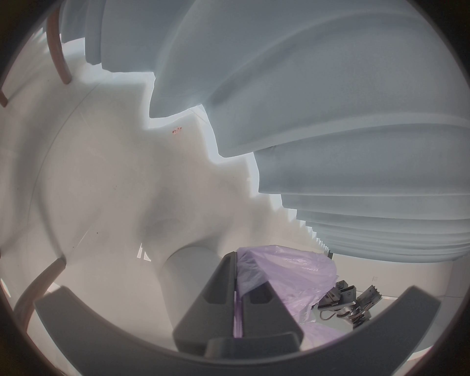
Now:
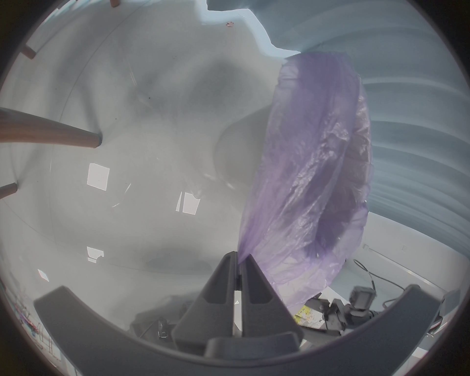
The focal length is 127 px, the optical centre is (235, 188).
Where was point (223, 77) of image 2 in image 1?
[163, 206]
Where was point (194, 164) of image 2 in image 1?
[143, 284]
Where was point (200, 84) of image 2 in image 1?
[141, 218]
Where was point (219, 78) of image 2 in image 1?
[159, 209]
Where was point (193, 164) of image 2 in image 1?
[142, 284]
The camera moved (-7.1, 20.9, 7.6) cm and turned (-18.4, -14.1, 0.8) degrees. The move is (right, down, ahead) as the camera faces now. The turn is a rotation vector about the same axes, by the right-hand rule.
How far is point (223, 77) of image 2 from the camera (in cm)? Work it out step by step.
Match in image 1: (163, 206)
Lens distortion: too large to triangulate
Depth ~ 23.7 cm
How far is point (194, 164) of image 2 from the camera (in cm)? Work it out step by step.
Match in image 1: (143, 284)
Lens distortion: too large to triangulate
Depth ~ 27.0 cm
